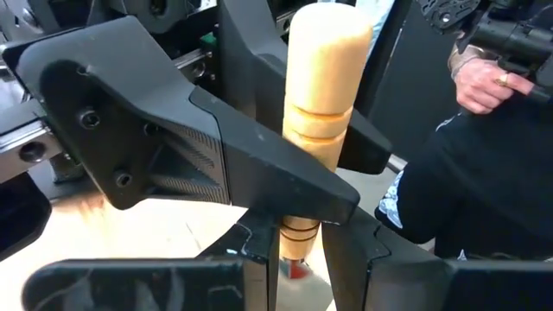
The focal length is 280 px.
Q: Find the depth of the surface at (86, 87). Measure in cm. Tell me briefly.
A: Roughly 7.8 cm.
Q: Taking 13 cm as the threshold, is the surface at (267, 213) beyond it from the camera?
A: no
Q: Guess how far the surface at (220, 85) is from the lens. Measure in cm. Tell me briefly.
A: I'd estimate 13.2 cm.
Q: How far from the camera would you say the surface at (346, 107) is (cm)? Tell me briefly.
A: I'd say 6.6 cm.
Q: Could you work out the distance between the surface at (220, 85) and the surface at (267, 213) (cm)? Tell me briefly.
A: Best guess: 7.6 cm.
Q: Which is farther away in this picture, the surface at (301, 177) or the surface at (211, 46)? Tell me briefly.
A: The surface at (211, 46) is deeper.
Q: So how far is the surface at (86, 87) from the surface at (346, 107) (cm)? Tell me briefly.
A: That's roughly 7.2 cm.
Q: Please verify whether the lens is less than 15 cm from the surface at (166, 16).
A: yes
